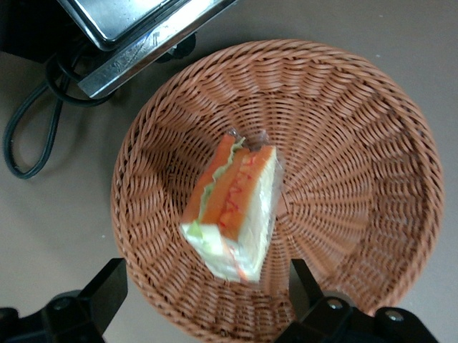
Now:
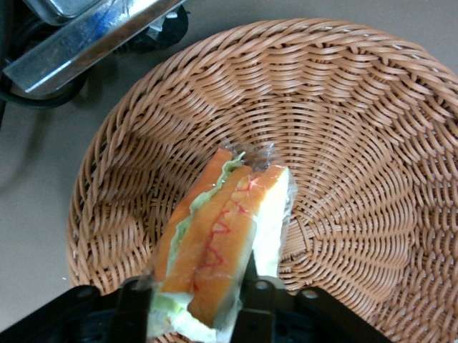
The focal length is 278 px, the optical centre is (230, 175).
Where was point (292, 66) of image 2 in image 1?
[273, 73]
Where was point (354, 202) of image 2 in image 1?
[324, 175]
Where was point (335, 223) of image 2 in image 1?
[310, 191]
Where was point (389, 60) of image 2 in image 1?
[342, 68]
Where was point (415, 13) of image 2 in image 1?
[372, 28]
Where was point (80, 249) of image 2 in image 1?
[121, 206]
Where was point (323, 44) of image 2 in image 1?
[294, 58]
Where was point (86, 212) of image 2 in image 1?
[125, 180]
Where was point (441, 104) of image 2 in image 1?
[382, 100]
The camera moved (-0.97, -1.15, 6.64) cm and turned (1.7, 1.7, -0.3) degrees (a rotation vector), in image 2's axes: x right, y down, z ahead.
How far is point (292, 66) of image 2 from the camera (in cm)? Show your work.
Same point in image 1: (273, 73)
Lens distortion: small
Without the rotation = (273, 73) rotated by (-1.7, -1.7, 0.3) degrees = (265, 83)
Parallax in x = 265 - 292 = -27 px
Pixels from centre = 265 - 230 = 35 px
Depth = (focal length * move right - pixels from centre * move ahead) / parallax = (278 * (-0.97) - 35 * 6.64) / (-27) = (-269.66 - 232.4) / (-27) = -502.06 / (-27) = 18.6 cm
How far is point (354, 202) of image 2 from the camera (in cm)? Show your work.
Same point in image 1: (324, 175)
Lens distortion: small
Without the rotation = (324, 175) rotated by (-1.7, -1.7, 0.3) degrees = (315, 184)
Parallax in x = 315 - 354 = -39 px
Pixels from centre = 315 - 230 = 85 px
Depth = (focal length * move right - pixels from centre * move ahead) / parallax = (278 * (-0.97) - 85 * 6.64) / (-39) = (-269.66 - 564.4) / (-39) = -834.06 / (-39) = 21.4 cm
